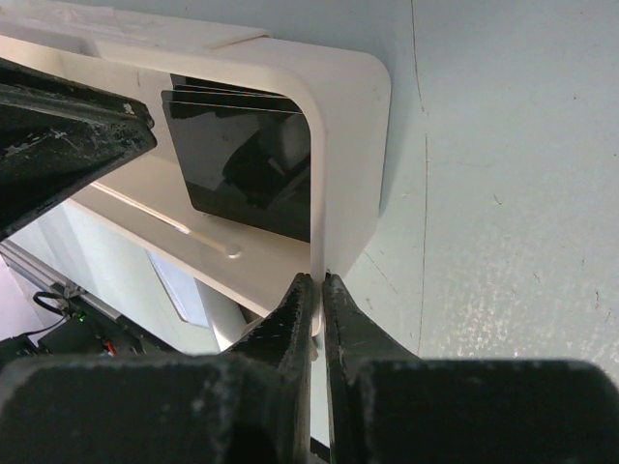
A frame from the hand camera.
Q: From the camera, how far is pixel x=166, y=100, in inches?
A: 7.1
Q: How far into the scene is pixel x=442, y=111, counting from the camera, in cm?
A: 14.9
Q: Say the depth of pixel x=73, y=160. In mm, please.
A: 156
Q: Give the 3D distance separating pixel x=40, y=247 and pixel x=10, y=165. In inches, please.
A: 19.4
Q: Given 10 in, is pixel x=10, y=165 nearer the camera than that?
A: Yep.
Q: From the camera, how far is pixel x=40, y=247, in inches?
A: 22.2
